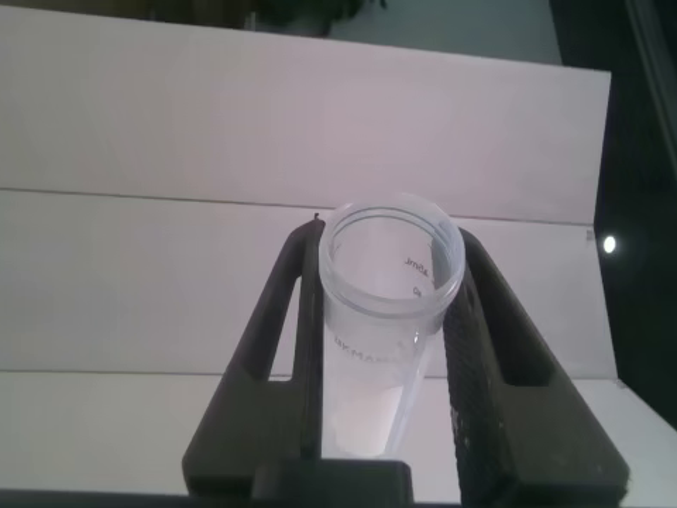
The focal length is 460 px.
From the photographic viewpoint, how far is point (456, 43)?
3.547 metres

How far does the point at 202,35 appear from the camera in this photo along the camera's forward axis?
3.511 feet

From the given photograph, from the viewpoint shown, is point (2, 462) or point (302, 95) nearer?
point (2, 462)

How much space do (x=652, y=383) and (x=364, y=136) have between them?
3060 mm

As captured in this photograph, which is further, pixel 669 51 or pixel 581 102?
pixel 669 51

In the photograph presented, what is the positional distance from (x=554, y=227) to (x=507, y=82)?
40.9 cm

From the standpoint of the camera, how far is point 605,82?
4.133ft

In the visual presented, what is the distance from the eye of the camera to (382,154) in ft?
3.780

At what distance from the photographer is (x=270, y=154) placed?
1.103 metres

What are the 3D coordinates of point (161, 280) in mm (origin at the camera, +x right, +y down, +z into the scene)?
(-387, 57, 1002)

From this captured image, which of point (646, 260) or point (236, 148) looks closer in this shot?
point (236, 148)

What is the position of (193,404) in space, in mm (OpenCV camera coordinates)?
(-280, 292, 884)

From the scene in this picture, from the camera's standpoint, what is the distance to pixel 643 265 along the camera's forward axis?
3.148 m

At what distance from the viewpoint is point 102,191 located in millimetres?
1044

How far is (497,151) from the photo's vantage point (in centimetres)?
120.8

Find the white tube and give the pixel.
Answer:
(380, 339)

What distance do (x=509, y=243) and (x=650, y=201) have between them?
2.564 metres

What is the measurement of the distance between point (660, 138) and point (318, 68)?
296.4 cm
